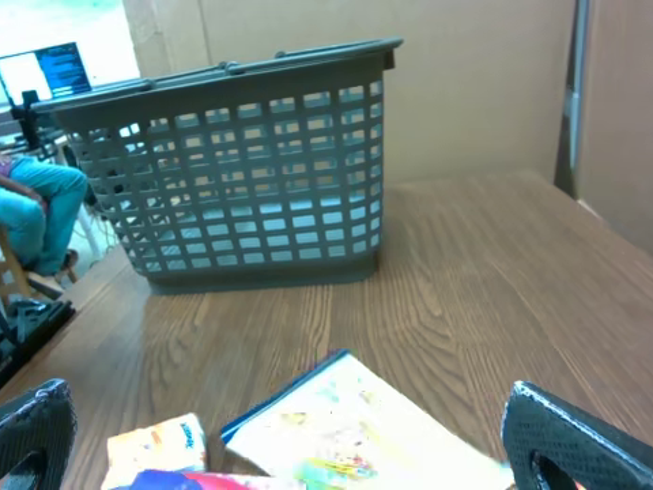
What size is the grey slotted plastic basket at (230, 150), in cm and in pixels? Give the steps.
Physical span ≈ 35.1 cm
Opposite edges: (97, 196), (381, 158)
Span in pixels = √((381 - 97)² + (196 - 158)²) = 287 px
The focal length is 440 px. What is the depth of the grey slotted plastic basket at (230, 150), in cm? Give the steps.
Distance from the camera = focal length · physical span / span in pixels = 440 · 35.1 / 287 = 53.8 cm
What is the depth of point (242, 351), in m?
0.482
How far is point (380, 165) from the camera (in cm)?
51.5
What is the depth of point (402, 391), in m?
0.393
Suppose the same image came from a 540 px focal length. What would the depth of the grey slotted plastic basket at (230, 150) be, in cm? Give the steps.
Distance from the camera = focal length · physical span / span in pixels = 540 · 35.1 / 287 = 66.0 cm
